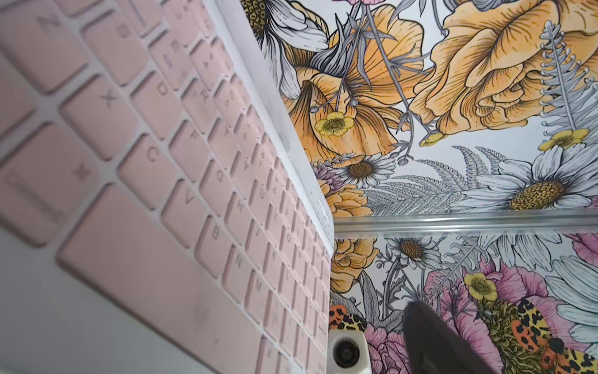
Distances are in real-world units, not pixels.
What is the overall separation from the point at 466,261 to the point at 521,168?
237 millimetres

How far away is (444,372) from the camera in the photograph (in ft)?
0.273

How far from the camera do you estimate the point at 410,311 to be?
10.3cm

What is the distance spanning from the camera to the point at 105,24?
7.9 cm

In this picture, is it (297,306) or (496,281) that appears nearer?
(297,306)

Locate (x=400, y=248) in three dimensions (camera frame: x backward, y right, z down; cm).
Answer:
(-76.1, 24.8, 13.7)

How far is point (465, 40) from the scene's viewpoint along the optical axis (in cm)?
38.8

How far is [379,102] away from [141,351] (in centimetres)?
45.6

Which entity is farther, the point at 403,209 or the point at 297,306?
the point at 403,209

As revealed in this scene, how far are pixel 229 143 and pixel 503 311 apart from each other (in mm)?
761

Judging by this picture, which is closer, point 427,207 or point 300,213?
point 300,213

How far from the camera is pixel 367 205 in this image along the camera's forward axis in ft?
2.410

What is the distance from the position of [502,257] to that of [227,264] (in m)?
0.796

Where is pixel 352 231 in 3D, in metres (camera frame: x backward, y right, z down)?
(-0.781, 0.134, 0.103)

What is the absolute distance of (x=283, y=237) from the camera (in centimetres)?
17.9

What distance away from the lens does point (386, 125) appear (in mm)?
513

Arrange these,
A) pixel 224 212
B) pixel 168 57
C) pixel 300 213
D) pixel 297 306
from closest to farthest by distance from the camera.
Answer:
1. pixel 168 57
2. pixel 224 212
3. pixel 297 306
4. pixel 300 213

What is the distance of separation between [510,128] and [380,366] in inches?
19.55

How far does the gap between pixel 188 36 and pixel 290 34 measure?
29.0 centimetres

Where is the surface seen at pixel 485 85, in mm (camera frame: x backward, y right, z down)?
(-449, 283, -147)

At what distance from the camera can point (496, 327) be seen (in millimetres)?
664

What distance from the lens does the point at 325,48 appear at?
0.387 metres

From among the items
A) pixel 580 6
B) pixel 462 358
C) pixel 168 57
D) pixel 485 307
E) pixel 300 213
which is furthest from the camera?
pixel 485 307
